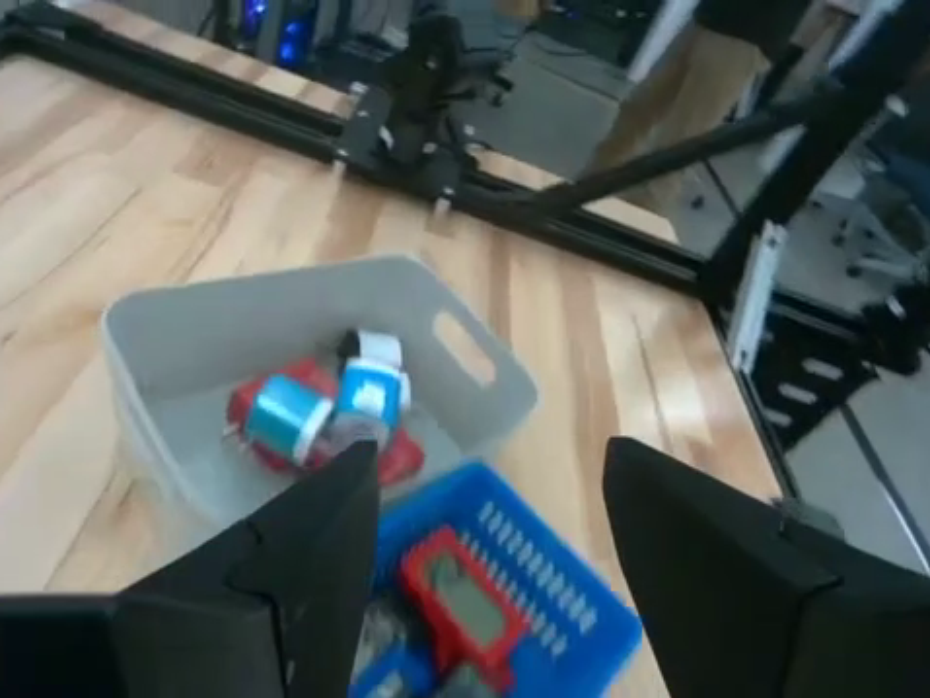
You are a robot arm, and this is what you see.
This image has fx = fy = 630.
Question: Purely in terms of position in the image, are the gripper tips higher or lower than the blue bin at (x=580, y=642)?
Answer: higher

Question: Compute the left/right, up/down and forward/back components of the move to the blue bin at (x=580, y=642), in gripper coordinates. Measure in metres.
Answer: 0.056 to the right, then 0.181 down, then 0.144 forward

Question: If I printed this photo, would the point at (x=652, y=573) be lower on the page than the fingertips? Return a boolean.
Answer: true

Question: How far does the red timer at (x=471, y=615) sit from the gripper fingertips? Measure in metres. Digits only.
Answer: 0.210

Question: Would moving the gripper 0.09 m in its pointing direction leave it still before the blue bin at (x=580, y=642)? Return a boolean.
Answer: true

